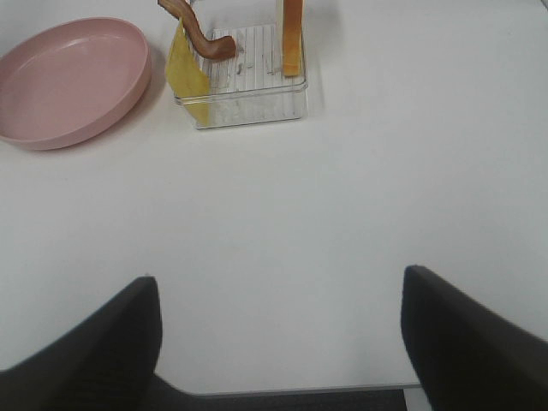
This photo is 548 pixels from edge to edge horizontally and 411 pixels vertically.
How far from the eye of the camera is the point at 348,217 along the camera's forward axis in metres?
0.366

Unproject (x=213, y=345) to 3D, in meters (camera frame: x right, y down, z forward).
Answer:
(-0.045, 0.115, 0.320)

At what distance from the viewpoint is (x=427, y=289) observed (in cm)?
10.2

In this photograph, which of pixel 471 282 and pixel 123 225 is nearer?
pixel 471 282

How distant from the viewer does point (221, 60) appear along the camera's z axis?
0.513 meters

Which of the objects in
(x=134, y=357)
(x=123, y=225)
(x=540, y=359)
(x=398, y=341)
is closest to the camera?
(x=540, y=359)

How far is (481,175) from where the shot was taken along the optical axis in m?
0.373

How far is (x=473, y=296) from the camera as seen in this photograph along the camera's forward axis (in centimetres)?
31.5

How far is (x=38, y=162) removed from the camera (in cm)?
45.3

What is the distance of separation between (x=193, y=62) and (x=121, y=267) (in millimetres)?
225

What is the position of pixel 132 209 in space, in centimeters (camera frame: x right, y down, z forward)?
(-13.2, 1.8, 40.2)

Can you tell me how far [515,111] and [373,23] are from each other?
19.4cm

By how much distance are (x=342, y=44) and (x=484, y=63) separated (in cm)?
15.2

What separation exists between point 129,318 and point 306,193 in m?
0.296

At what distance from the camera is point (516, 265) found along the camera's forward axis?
0.324 meters

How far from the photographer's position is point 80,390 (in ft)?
0.244

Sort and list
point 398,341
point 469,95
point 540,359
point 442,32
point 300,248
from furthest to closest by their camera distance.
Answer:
point 442,32 > point 469,95 > point 300,248 > point 398,341 > point 540,359

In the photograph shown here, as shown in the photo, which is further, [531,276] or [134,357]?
[531,276]

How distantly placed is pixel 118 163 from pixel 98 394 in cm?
38.4

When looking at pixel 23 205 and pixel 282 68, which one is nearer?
pixel 23 205

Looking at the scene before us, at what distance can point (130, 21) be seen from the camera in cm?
58.1

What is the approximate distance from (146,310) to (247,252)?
0.255 m

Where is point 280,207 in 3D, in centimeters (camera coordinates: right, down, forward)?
(0.6, 1.5, 38.1)
